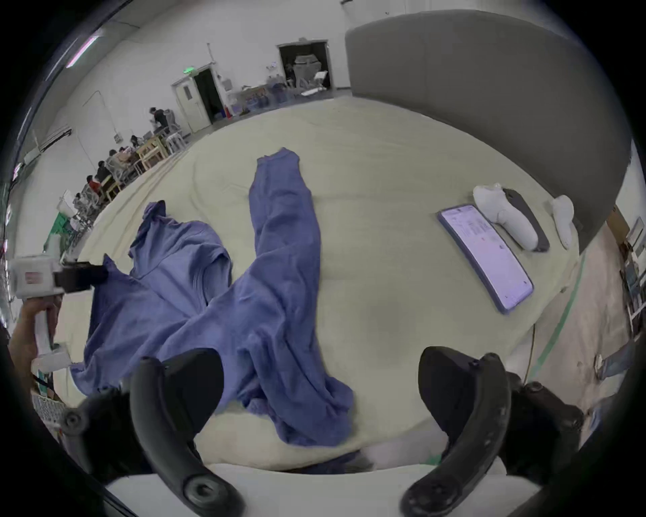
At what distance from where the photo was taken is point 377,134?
0.42 metres

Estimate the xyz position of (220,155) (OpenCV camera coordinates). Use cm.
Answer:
(-36.0, -36.2, 54.3)

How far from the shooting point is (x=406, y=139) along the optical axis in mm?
386

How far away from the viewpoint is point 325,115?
622 millimetres

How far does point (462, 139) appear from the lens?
37.7 cm

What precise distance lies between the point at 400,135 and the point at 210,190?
0.50 m

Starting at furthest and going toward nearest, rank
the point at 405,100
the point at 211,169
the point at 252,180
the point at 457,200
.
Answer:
the point at 405,100 > the point at 211,169 > the point at 252,180 > the point at 457,200

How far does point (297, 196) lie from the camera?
29.8cm

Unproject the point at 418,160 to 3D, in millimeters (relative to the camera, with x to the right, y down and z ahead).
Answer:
(192, -199, 320)

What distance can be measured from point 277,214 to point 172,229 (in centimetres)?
26.6

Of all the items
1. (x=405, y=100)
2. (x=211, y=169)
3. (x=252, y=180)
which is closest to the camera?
(x=252, y=180)

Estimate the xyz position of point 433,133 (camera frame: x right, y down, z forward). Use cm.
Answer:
(31.2, -35.6, 40.6)

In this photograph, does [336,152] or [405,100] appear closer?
[336,152]

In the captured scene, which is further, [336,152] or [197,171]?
[197,171]

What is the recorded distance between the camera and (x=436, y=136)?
39.0 cm

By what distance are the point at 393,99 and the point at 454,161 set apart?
760mm

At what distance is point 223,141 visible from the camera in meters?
0.68

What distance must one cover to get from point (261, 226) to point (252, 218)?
0.090 ft

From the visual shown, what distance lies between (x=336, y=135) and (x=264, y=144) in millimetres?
224

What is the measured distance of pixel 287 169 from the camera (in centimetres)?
35.9

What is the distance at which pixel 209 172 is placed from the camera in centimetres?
46.6

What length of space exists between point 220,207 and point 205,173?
0.843ft
